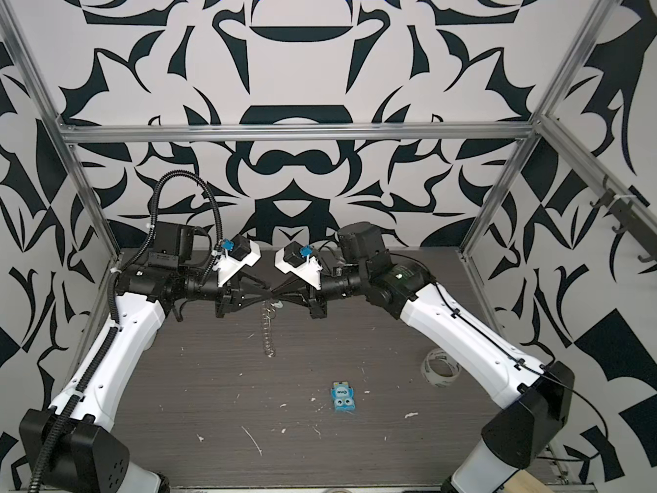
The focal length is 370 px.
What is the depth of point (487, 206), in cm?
112.2
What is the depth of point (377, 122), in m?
0.946
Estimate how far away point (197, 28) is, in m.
0.780
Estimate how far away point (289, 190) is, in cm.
110.4
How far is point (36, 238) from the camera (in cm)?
87.9
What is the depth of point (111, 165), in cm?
102.8
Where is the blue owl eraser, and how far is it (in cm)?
(344, 396), 89.9 cm
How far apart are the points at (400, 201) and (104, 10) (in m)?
0.881
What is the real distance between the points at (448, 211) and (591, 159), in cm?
40.8
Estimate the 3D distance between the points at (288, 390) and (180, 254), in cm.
48.2
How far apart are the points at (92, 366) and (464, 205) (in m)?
1.115
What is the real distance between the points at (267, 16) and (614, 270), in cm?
86.8
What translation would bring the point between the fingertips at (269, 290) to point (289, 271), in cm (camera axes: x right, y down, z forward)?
3.5, -3.3, -8.0
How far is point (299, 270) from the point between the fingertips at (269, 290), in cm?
10.3
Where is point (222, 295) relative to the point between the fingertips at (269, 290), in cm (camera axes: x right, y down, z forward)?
-7.5, 0.7, -8.6
